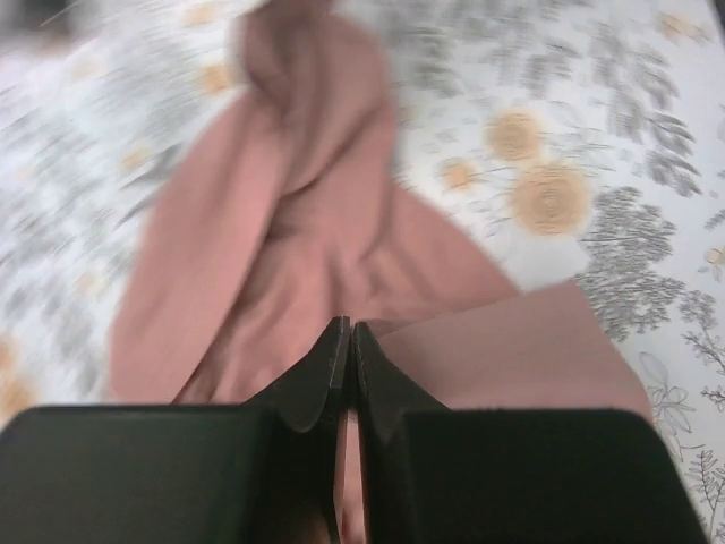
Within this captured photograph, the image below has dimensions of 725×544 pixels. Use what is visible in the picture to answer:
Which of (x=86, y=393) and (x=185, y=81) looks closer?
(x=185, y=81)

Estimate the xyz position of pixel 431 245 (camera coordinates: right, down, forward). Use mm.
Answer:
(46, -18, 264)

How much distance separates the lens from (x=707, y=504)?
0.243 meters

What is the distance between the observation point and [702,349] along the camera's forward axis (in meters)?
0.241

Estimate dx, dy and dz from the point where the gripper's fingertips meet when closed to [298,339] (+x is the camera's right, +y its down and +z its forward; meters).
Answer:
(-0.034, 0.023, 0.139)

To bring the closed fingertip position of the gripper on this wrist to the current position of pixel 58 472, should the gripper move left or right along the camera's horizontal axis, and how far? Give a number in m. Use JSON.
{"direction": "left", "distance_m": 0.019}

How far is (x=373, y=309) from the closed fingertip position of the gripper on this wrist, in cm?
11.5

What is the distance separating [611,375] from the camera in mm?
231

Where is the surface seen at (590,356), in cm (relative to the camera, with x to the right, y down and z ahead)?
(12.5, 4.2, 23.2)

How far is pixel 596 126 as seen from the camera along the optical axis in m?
0.249

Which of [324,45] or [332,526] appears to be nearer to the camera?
[332,526]

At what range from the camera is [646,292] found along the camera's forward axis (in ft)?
0.808

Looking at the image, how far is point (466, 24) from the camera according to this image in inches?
10.33

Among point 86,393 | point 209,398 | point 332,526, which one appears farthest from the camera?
point 86,393

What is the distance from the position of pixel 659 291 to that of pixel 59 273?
1.317 ft

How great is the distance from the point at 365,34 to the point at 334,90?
0.133ft

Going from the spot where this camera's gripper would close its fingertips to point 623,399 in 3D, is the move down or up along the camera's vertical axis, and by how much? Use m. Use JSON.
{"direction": "down", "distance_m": 0.047}

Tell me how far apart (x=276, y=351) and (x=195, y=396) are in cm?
5.8

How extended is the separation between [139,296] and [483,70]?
0.252 m

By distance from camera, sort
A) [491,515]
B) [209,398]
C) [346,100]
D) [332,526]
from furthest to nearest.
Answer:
[209,398], [346,100], [332,526], [491,515]

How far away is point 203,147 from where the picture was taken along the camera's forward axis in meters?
0.266

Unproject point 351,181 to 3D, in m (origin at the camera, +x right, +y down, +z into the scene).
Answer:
(-0.001, -0.055, 0.262)

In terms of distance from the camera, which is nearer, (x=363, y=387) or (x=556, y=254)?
(x=363, y=387)

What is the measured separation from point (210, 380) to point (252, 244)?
3.69 inches

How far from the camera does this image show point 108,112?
0.317 meters

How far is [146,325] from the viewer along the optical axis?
11.12 inches

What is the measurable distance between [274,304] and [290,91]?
0.422 ft
